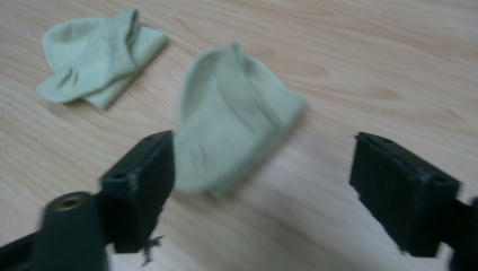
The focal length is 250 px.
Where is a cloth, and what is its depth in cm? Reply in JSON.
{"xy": [236, 122], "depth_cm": 15.4}
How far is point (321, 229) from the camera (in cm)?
12.8
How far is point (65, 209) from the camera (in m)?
0.060
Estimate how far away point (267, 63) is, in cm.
18.5
